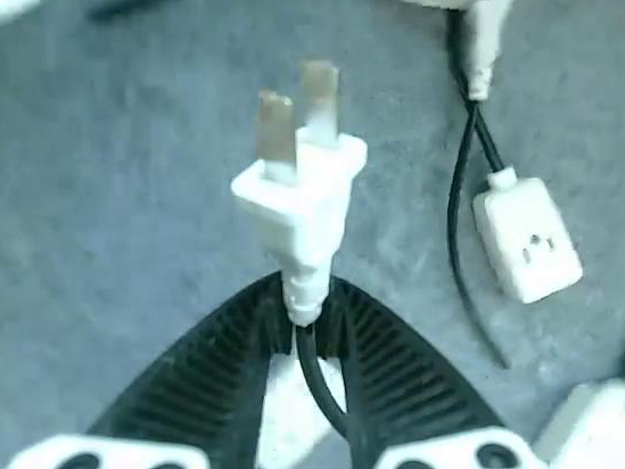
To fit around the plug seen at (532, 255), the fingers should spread 0.034 metres.
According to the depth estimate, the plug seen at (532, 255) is 0.220 metres from the camera.
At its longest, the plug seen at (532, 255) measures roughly 0.056 metres.
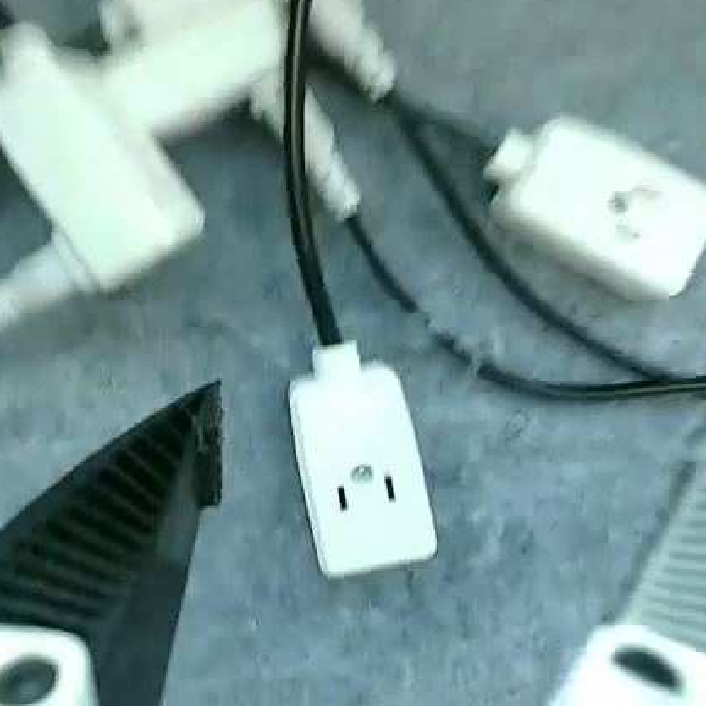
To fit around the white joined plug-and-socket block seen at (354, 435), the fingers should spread 0.029 metres.
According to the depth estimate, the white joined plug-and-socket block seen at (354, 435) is 0.181 metres from the camera.
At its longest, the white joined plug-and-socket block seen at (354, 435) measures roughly 0.054 metres.
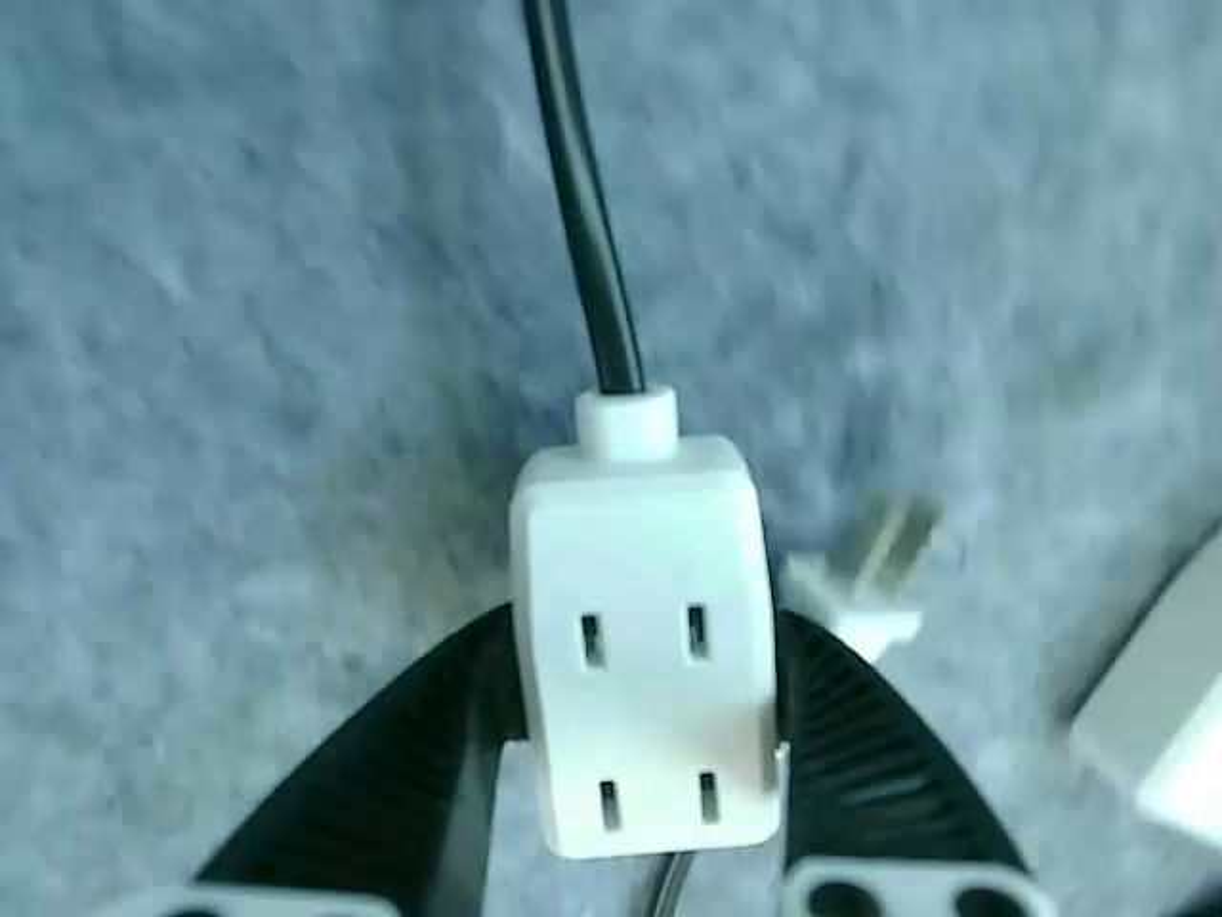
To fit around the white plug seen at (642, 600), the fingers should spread 0.030 metres.
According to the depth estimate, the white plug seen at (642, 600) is 0.100 metres from the camera.
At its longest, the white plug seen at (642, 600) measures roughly 0.058 metres.
